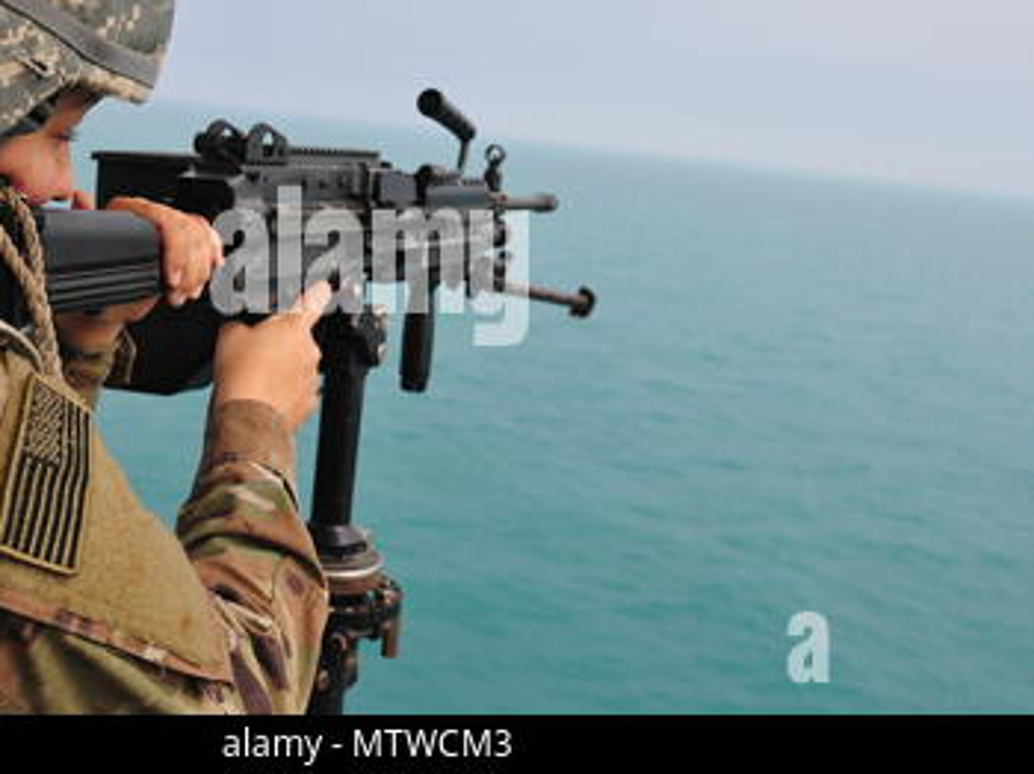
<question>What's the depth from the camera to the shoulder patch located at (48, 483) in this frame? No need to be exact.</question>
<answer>0.9 metres</answer>
